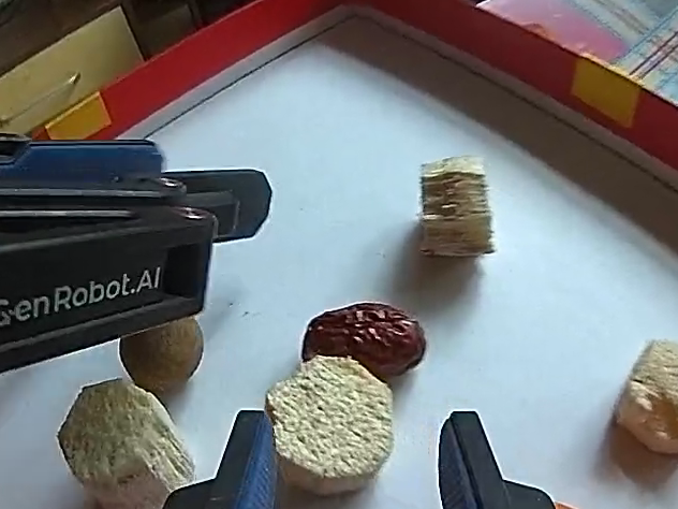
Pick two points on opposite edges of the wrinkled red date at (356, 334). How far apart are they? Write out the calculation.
Physical size ≈ 2.9 cm
Edge pixels: (310, 322), (425, 352)
Apparent size = sqrt((425 - 310)^2 + (352 - 322)^2) = 119 px
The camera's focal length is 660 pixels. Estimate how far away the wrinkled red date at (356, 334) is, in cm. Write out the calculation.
Depth = focal length * physical size / apparent size = 660 * 2.9 / 119 = 16.1 cm
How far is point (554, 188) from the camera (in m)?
0.201
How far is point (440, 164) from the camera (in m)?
0.179
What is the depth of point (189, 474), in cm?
15.5
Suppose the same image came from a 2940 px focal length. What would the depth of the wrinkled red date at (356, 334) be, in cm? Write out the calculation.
Depth = focal length * physical size / apparent size = 2940 * 2.9 / 119 = 71.6 cm
